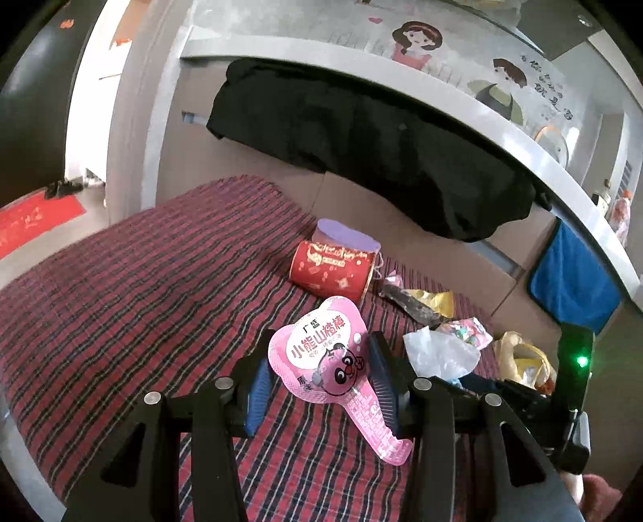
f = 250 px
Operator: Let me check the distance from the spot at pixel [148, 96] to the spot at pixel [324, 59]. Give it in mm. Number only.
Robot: 451
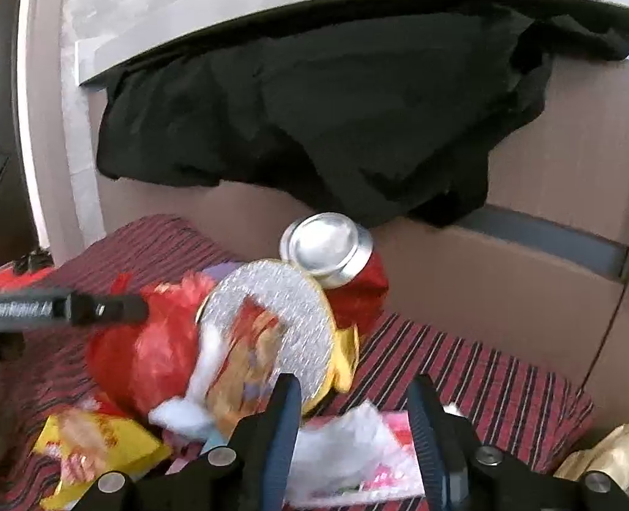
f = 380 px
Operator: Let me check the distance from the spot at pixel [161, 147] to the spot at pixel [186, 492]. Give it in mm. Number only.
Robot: 486
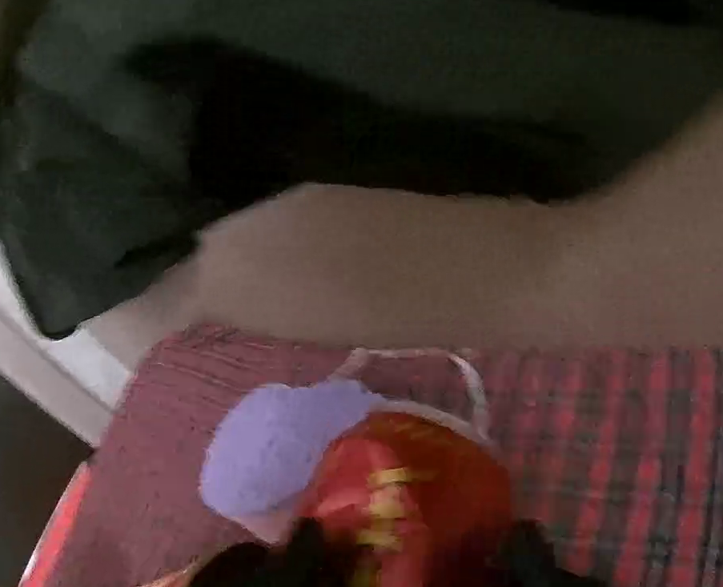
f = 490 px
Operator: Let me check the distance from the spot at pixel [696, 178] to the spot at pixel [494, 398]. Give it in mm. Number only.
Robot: 108
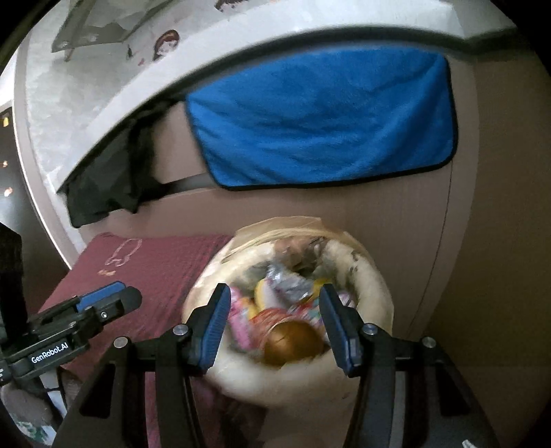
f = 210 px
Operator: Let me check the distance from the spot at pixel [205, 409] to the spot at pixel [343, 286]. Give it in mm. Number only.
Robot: 258
